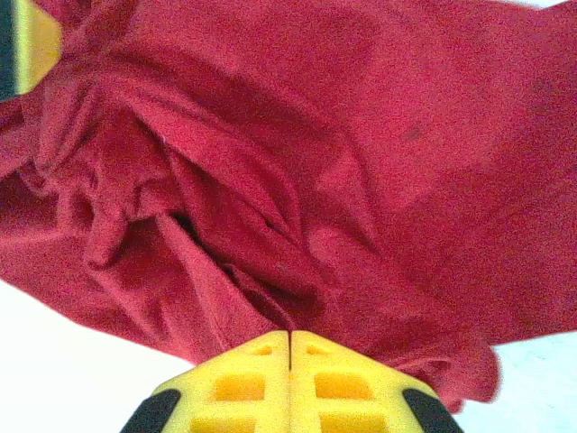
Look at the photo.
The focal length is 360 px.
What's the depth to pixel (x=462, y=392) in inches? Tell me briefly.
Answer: It's roughly 6.7 inches from the lens.
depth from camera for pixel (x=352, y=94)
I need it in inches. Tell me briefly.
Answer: It's about 8.4 inches away.
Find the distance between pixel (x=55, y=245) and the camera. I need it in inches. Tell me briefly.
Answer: Pixel (x=55, y=245) sits about 8.8 inches away.
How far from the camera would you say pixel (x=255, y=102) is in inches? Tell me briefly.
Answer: That's 8.3 inches.
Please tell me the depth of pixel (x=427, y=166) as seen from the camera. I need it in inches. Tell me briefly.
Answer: 8.4 inches, roughly.
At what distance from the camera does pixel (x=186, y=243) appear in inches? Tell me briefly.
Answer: Close to 7.8 inches.
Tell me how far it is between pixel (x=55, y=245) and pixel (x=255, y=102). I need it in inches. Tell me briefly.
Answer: It comes to 6.1 inches.
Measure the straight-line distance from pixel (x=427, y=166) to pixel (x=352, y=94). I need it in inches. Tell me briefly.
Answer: Looks like 2.5 inches.
